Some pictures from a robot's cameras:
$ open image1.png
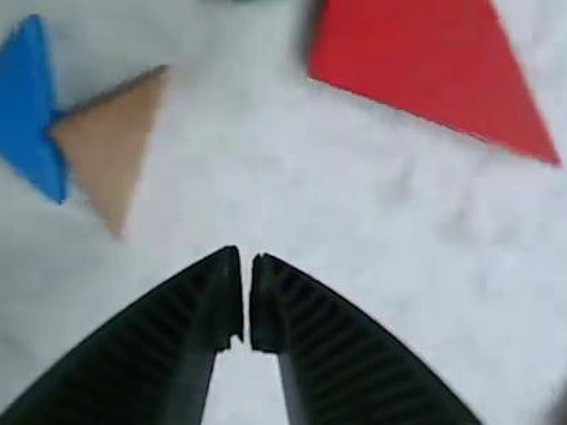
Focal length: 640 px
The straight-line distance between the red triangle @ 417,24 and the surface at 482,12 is two centimetres.
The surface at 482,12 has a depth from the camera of seventeen centimetres.
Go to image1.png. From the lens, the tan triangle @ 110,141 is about seventeen centimetres away.
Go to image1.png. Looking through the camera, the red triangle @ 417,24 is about seventeen centimetres away.
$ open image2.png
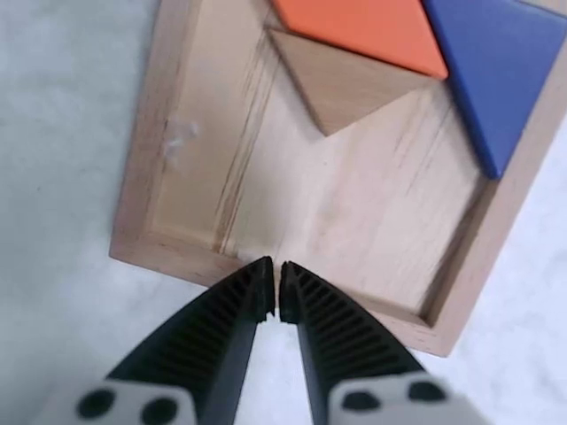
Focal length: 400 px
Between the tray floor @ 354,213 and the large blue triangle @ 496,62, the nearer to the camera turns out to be the large blue triangle.
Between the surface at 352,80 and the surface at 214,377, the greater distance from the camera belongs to the surface at 352,80.
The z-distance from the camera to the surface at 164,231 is fifteen centimetres.
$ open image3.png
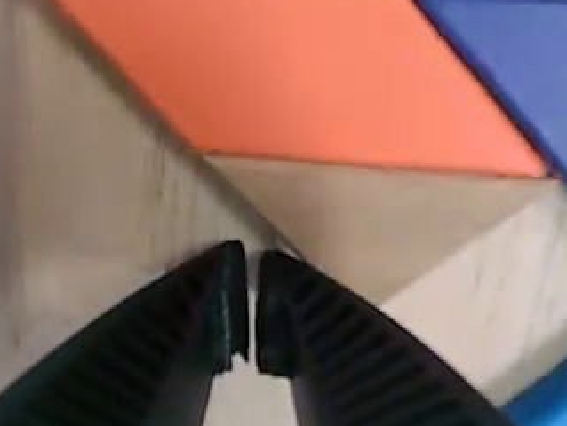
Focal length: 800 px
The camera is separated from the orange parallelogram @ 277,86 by eleven centimetres.
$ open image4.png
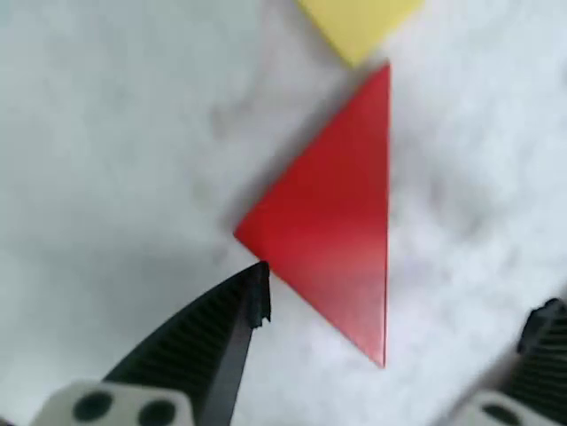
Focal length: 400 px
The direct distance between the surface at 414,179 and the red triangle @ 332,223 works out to three centimetres.
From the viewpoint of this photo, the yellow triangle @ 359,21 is twelve centimetres away.
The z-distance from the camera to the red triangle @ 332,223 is thirteen centimetres.
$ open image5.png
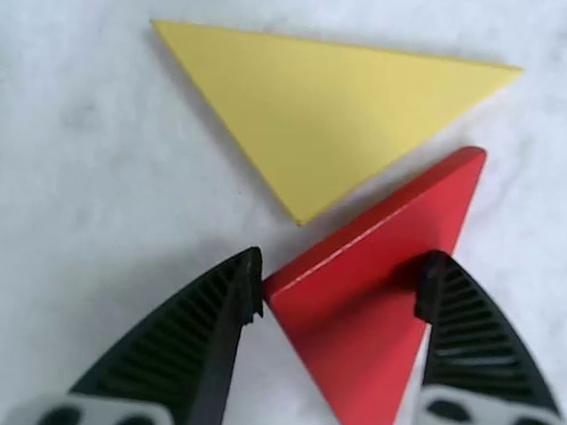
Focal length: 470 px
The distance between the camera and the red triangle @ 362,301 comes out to thirteen centimetres.
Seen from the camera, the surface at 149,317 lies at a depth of ten centimetres.
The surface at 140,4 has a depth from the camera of fourteen centimetres.
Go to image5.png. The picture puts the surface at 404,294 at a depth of fourteen centimetres.
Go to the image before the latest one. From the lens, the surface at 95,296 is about sixteen centimetres away.
